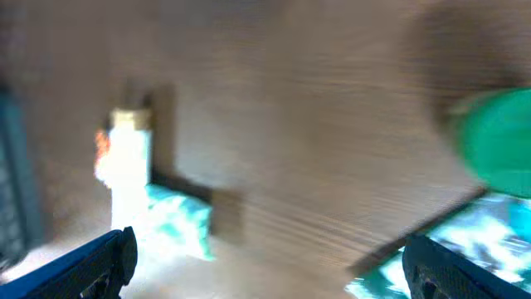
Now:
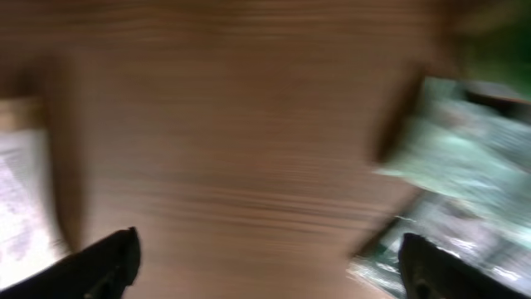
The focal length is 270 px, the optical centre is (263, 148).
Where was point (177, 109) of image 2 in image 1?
[238, 131]
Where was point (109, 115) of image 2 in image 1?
[193, 128]
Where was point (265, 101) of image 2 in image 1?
[301, 136]
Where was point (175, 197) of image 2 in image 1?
[226, 194]
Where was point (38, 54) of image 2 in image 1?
[159, 82]
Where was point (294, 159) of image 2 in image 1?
[317, 183]
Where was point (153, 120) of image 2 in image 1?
[221, 136]
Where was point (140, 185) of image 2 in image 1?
[204, 181]
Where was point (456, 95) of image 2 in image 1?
[459, 156]
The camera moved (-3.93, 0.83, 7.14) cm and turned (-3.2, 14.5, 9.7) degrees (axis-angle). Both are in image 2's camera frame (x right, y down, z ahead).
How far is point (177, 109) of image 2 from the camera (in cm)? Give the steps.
Same point in image 1: (238, 131)
Lens distortion: small
With the camera's turn undone = (238, 131) rotated by (3.2, -14.5, -9.7) degrees = (162, 125)
Disparity in y = 125 - 109 = 16 px
Pixels from centre = 125 - 148 = -23 px
Depth = (focal length * move down - pixels from centre * move ahead) / disparity = (270 * 0.83 - (-23) * 7.14) / 16 = (224.1 - (-164.22)) / 16 = 388.32 / 16 = 24.3 cm
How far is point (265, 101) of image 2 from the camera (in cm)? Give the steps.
Same point in image 1: (301, 136)
Lens distortion: small
With the camera's turn undone = (301, 136) rotated by (3.2, -14.5, -9.7) degrees = (229, 120)
Disparity in x = 229 - 265 = -36 px
Pixels from centre = 229 - 263 = -34 px
Depth = (focal length * move right - pixels from centre * move ahead) / disparity = (270 * (-3.93) - (-34) * 7.14) / (-36) = (-1061.1 - (-242.76)) / (-36) = -818.34 / (-36) = 22.7 cm
